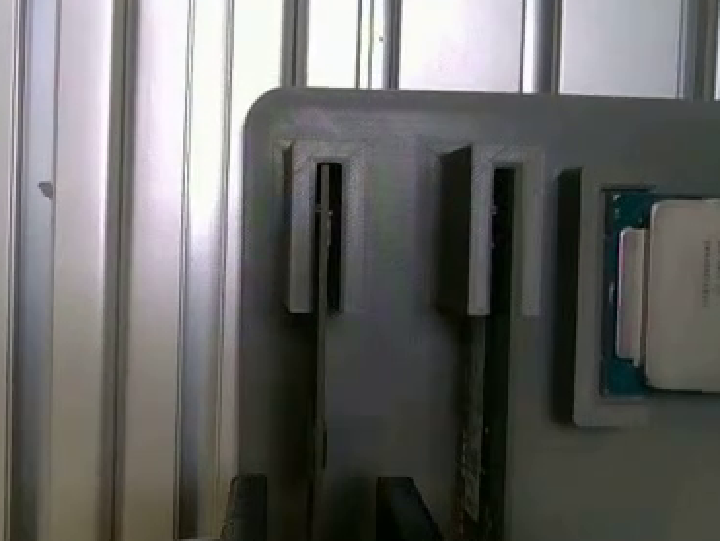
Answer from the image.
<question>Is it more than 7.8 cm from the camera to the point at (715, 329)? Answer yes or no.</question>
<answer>yes</answer>
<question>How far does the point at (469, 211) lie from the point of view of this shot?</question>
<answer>The camera is 16.0 cm from the point at (469, 211).</answer>
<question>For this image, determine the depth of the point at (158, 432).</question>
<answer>Looks like 18.0 cm.</answer>
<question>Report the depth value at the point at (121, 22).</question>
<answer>Looks like 17.6 cm.</answer>
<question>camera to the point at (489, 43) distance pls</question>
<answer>It's about 18.9 cm away.</answer>
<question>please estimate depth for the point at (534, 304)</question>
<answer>Estimated at 16.0 cm.</answer>
